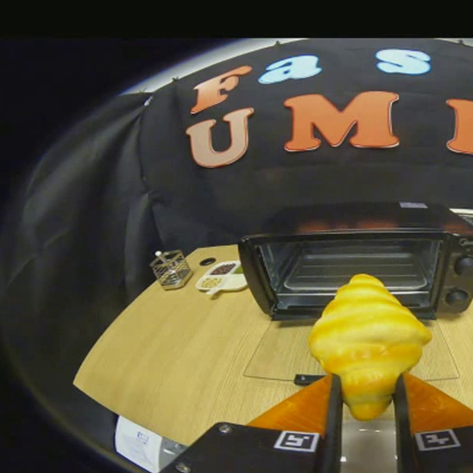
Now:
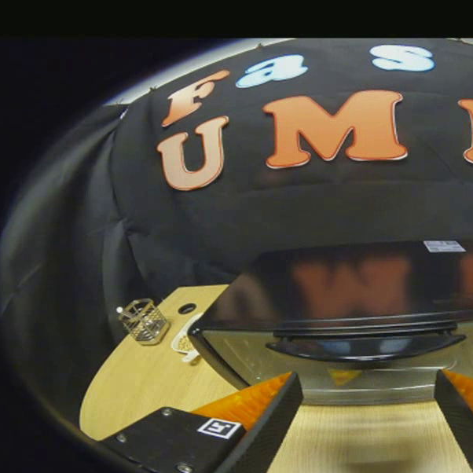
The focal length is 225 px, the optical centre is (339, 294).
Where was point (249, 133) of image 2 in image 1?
[271, 122]
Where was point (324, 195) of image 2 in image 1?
[330, 174]
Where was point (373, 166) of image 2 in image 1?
[371, 152]
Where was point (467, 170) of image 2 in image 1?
[450, 157]
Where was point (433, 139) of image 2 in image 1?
[421, 131]
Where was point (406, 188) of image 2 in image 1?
[397, 170]
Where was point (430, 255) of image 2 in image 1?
[397, 209]
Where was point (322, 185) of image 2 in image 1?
[328, 166]
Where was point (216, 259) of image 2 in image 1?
[231, 227]
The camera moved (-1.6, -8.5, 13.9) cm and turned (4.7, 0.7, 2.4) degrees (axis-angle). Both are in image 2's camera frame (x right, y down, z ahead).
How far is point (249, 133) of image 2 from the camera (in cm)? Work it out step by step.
Same point in image 1: (271, 122)
Lens distortion: too large to triangulate
Estimated depth ≈ 50.3 cm
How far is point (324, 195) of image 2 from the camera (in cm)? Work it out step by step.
Same point in image 1: (330, 174)
Lens distortion: too large to triangulate
Estimated depth ≈ 62.8 cm
